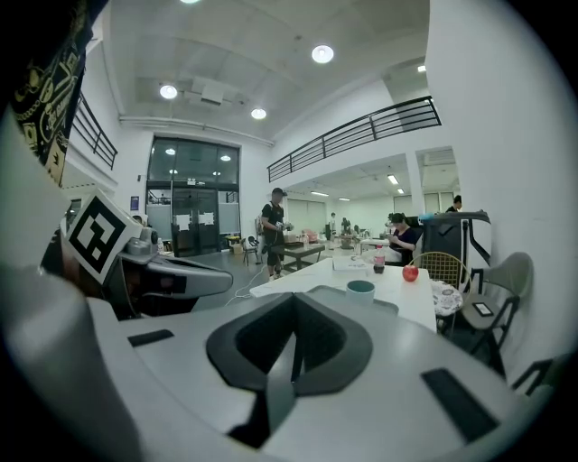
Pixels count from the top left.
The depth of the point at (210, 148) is 4.65 m.
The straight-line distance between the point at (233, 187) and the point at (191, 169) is 1.80 m.
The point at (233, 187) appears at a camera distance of 5.37 m.
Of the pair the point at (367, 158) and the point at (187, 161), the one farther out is the point at (187, 161).
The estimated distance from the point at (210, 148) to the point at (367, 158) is 5.66 m.
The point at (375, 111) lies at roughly 2.39 m from the camera.
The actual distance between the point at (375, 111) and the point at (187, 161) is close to 6.23 m.
